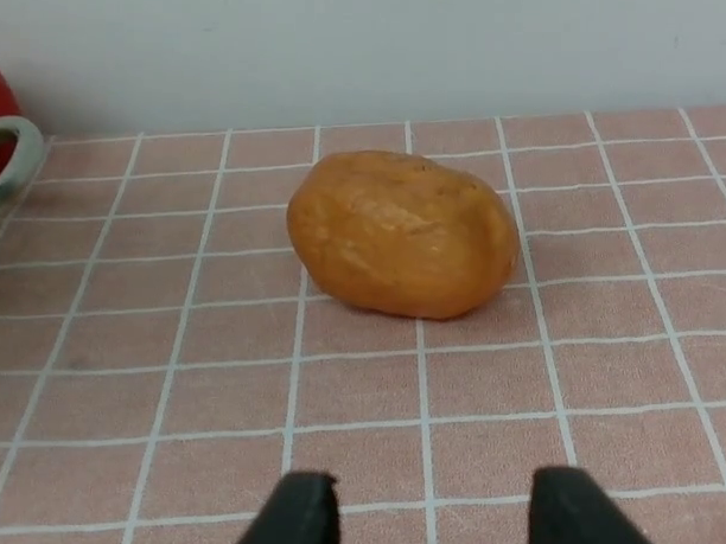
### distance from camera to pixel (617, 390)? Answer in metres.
~0.378 m

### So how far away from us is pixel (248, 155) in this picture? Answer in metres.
~0.559 m

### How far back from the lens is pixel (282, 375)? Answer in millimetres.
~405 mm

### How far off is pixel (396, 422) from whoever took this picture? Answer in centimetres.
~37.6 cm

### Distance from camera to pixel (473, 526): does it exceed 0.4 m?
no

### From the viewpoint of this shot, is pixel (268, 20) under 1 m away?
yes

